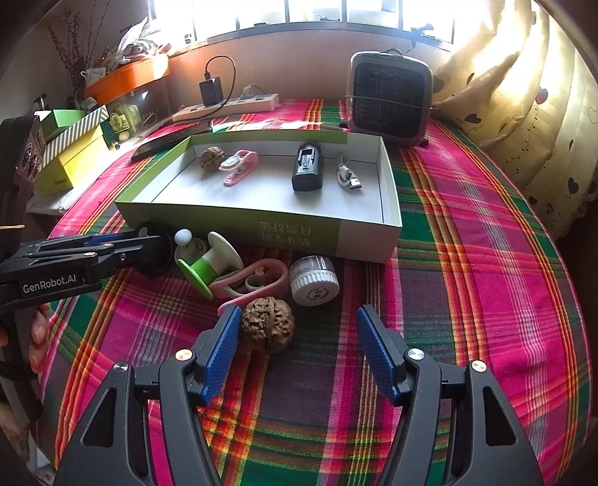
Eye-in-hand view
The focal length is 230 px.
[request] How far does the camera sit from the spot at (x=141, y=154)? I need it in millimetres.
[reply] ~309 millimetres.
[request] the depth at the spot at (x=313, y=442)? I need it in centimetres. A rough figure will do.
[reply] ~8 centimetres.
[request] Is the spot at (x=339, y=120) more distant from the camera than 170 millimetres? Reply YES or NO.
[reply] YES.
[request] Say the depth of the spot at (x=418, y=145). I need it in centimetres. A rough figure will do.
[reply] ~29 centimetres.
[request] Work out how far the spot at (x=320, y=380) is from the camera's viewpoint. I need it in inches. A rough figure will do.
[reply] ~4 inches.
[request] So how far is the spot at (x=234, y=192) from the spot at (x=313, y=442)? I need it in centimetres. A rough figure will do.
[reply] ~21 centimetres.
